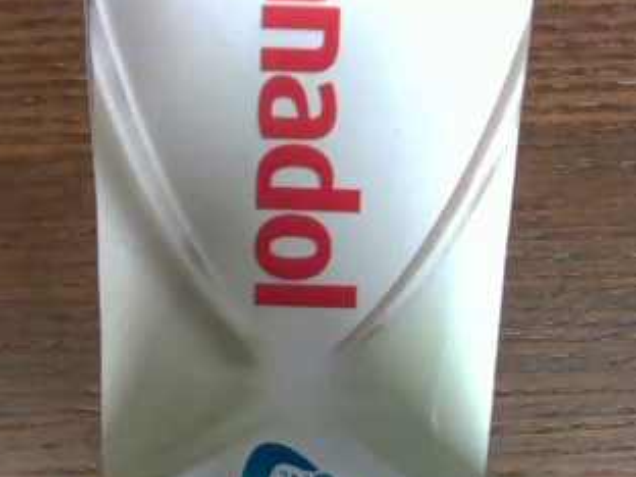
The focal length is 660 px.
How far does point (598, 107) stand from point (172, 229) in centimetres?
7.1

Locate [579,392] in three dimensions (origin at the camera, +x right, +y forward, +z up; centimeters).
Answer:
(4.3, 10.8, -2.5)

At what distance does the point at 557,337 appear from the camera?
0.108 meters

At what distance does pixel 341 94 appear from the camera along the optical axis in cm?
7.3

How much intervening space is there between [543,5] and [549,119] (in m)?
0.017

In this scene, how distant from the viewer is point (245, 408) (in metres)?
0.073

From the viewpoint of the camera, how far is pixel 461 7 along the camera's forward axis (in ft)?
0.239

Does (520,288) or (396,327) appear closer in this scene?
(396,327)

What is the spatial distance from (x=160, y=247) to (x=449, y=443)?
0.040 metres

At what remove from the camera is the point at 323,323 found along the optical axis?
0.240ft

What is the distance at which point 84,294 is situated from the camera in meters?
0.107

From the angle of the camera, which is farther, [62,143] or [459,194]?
[62,143]

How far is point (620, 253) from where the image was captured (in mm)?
107

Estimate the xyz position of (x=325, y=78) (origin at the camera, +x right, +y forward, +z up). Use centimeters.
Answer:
(0.1, 7.3, 1.7)

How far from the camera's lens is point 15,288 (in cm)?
10.8

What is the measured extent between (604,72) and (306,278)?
0.064m

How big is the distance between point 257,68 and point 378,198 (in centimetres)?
1.9

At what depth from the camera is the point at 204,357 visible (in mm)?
73

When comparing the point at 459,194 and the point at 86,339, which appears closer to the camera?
the point at 459,194

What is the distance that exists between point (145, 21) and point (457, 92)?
3.5cm

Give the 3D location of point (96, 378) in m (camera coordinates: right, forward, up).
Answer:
(-0.038, 0.110, -0.024)
